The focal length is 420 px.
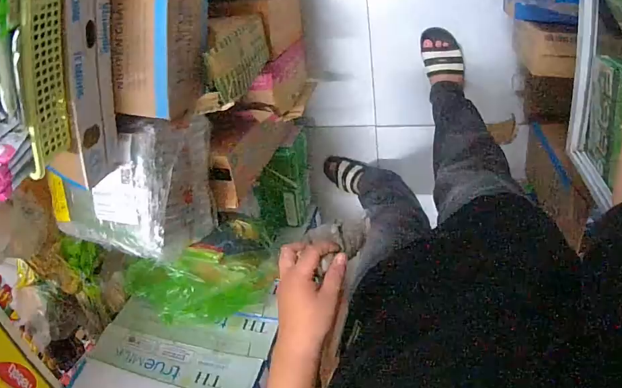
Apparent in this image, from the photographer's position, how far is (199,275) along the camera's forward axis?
75.7cm

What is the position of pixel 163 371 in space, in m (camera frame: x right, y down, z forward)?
(-0.321, 0.395, 0.805)

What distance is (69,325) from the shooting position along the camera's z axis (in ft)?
3.450

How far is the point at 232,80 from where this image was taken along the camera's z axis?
2.231ft

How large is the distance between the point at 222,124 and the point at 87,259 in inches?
17.99

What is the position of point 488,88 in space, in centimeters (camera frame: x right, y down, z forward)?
(49.7, -28.7, 105.2)

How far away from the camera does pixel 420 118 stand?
3.630ft

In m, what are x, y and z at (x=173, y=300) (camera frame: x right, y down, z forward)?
(-0.258, 0.206, 0.734)

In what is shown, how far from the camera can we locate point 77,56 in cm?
46.3

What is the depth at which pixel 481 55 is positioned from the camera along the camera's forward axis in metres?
1.009

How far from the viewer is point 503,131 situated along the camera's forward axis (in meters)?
1.108

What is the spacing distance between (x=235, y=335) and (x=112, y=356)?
1.020 ft

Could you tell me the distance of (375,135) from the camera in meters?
1.221

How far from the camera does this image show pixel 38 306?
98.9 centimetres
